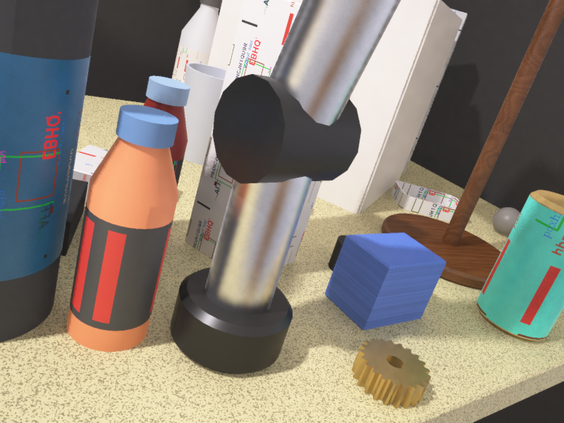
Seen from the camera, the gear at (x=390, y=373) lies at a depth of 33 cm.
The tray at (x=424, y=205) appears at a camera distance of 71 cm.
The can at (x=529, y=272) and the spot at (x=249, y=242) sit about 27 cm from each other.
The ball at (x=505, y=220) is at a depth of 71 cm.
